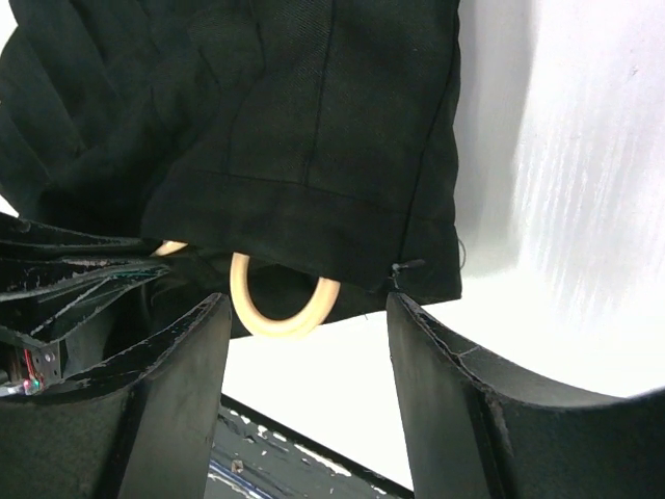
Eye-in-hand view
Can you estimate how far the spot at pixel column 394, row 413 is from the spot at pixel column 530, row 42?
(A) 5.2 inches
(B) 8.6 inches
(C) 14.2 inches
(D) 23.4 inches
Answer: (B) 8.6 inches
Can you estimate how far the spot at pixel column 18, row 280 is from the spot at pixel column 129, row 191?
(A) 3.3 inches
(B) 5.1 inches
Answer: (B) 5.1 inches
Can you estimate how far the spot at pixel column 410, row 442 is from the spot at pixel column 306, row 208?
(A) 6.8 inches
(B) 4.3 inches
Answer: (B) 4.3 inches
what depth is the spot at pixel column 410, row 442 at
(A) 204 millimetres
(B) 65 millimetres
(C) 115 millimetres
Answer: (C) 115 millimetres
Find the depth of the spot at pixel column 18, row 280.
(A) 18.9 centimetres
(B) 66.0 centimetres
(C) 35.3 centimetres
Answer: (A) 18.9 centimetres
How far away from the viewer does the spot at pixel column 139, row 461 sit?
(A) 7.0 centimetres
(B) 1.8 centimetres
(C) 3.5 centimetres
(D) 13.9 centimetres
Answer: (A) 7.0 centimetres
